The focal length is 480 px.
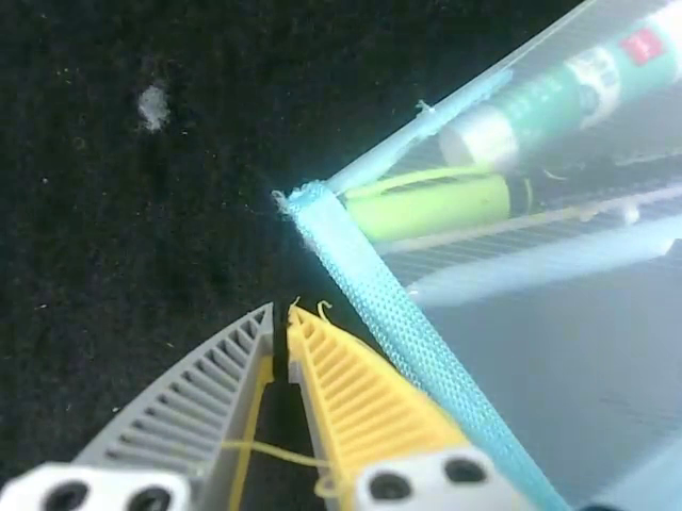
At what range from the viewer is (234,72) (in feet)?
0.474

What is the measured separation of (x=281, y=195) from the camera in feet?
0.463

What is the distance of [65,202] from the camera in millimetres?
140

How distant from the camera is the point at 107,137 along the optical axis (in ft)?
0.467

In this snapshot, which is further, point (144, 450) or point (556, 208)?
point (556, 208)

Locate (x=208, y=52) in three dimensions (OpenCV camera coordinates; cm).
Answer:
(-3.6, -5.8, 14.5)

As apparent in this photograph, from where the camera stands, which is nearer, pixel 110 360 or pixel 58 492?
pixel 58 492

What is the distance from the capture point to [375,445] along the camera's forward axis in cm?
9.0

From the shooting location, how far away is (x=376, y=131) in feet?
0.470

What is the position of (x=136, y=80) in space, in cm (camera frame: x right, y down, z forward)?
(-5.7, -5.0, 14.4)

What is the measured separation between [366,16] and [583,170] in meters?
0.079

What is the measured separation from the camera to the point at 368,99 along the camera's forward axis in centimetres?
14.4

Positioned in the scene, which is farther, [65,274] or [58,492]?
[65,274]

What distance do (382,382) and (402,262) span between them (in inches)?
1.70

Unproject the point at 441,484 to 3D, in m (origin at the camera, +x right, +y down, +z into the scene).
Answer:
(0.018, 0.037, 0.076)

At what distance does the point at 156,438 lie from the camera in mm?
89

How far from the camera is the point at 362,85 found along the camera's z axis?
0.144m

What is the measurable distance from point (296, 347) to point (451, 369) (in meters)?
0.038

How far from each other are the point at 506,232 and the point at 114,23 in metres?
0.132

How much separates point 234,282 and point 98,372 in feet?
0.149

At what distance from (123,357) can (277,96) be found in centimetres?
8.7
